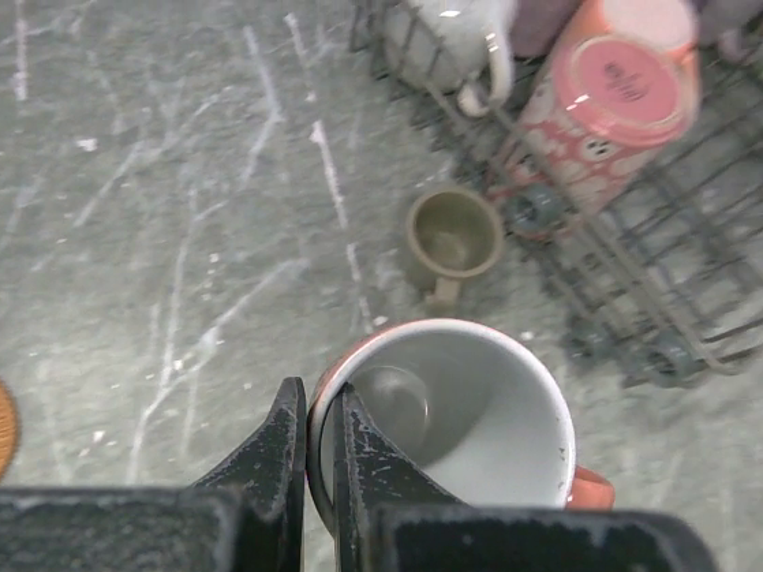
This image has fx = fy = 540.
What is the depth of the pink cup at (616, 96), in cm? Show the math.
Physical size: about 9.3 cm
Opposite edges: (548, 164), (659, 54)
Size in the image = sqrt((659 - 548)^2 + (164 - 54)^2) = 156 px
Distance from the camera = focal length * physical size / size in the image = 540 * 9.3 / 156 = 32.2 cm
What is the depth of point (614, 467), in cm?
37.5
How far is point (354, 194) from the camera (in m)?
0.42
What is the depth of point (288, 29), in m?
0.46
